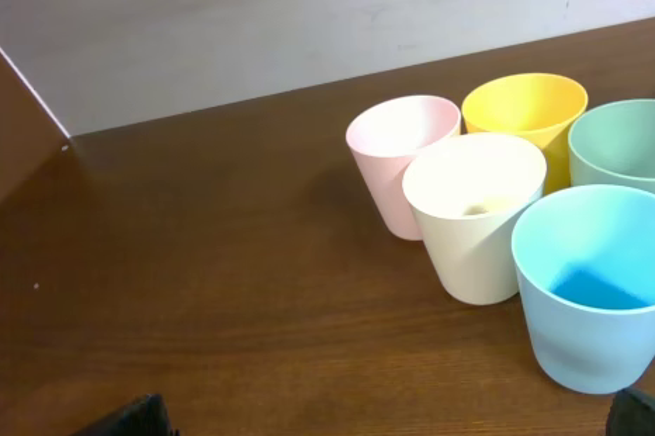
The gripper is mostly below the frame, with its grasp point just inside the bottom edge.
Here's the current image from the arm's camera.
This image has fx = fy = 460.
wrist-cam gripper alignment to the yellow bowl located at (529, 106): 9.4 centimetres to the right, 2.4 centimetres up
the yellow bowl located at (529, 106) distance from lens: 32.1 centimetres
